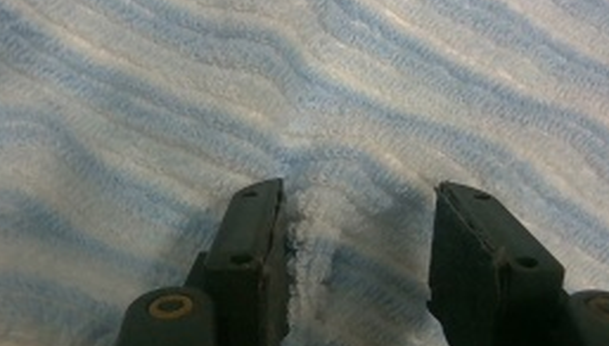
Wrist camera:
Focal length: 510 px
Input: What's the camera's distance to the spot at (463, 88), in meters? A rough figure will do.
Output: Approximately 0.14 m.
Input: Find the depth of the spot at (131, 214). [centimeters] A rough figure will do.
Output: Approximately 11 cm.
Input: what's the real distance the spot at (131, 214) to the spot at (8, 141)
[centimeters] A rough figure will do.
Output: Approximately 3 cm.
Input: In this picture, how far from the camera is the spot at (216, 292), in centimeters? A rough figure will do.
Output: Approximately 7 cm.
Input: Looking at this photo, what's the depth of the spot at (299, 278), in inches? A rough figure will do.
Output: Approximately 4 in.
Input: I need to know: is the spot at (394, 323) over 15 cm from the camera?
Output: No.
